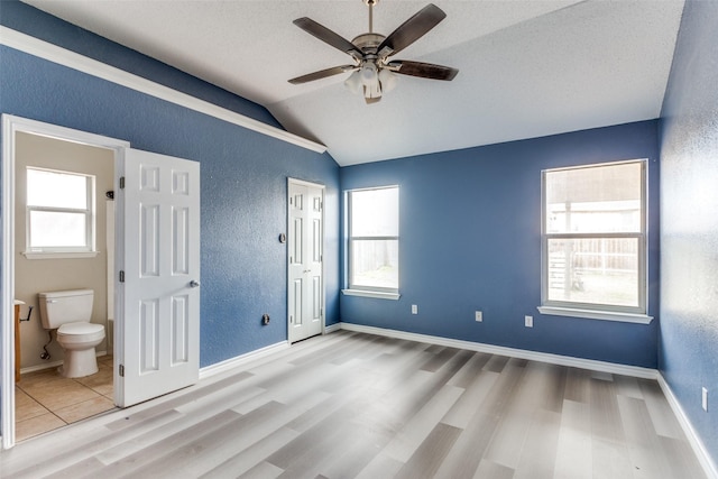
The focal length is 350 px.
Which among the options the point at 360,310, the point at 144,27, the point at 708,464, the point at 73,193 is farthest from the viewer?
the point at 360,310

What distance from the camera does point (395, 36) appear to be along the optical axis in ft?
6.66

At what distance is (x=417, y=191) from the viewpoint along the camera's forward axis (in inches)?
187

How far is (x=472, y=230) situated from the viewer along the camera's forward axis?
14.2 feet

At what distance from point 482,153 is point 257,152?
268 centimetres

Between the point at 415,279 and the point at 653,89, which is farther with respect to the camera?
the point at 415,279

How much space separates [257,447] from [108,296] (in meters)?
3.04

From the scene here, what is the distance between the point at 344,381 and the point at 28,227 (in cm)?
356

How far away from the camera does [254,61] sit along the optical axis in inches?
126

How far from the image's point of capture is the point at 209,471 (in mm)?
2004

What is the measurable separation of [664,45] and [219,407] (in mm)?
4466

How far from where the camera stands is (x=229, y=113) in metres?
3.60

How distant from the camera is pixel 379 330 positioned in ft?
16.5

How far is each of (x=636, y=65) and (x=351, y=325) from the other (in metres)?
4.36

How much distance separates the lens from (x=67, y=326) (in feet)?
11.2

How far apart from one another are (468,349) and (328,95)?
3.44m

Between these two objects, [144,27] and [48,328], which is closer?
[144,27]

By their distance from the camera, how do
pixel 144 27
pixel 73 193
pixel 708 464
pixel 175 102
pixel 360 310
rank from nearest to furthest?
pixel 708 464 → pixel 144 27 → pixel 175 102 → pixel 73 193 → pixel 360 310

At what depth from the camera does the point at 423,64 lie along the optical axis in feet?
7.73

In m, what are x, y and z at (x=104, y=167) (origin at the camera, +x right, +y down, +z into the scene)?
(-2.96, -0.84, 4.08)

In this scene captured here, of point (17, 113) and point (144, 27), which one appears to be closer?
point (17, 113)

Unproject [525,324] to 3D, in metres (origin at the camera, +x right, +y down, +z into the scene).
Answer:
(1.90, 0.97, 4.00)

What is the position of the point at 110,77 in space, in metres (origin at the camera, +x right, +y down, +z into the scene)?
(-1.92, -1.25, 2.71)
